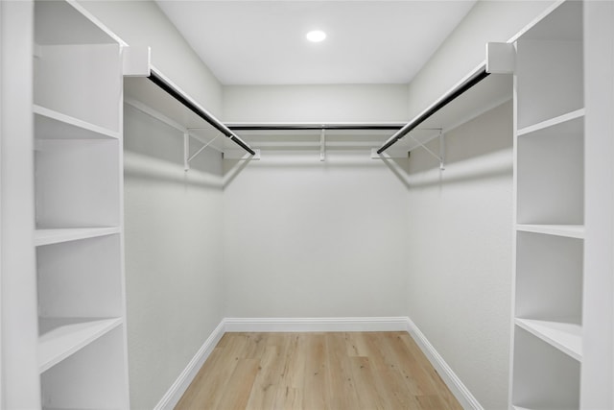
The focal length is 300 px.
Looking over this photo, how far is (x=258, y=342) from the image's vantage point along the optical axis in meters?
2.63

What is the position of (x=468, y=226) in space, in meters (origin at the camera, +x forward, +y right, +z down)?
(1.77, 0.97, 0.13)

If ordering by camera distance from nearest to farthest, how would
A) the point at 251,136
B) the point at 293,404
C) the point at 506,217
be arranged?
the point at 506,217 → the point at 293,404 → the point at 251,136

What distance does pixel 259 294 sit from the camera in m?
2.84

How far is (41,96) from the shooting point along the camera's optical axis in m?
0.94

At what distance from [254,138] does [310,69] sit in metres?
0.79

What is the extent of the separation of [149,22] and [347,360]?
8.43 feet

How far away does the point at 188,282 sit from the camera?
2.04 meters

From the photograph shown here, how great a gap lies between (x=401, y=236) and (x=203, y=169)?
6.16ft

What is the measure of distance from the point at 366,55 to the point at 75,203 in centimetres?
207

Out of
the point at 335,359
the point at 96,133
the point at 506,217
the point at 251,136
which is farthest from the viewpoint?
the point at 251,136

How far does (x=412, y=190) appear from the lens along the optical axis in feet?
8.98

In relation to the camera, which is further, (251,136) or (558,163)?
(251,136)

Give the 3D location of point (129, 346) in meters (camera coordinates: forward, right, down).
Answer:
(1.42, -0.84, 0.67)

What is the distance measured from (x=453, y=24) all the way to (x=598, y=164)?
155cm

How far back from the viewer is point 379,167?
2.81m

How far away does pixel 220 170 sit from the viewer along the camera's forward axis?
275 centimetres

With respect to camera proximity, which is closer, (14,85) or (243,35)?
(14,85)

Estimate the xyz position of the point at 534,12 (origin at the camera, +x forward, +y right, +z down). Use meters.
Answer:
(1.22, 0.94, -0.79)

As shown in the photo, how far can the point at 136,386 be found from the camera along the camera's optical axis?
1463 mm

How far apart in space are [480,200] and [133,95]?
1853 millimetres

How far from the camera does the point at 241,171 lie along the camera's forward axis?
2.81m

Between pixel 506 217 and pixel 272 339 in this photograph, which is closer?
pixel 506 217
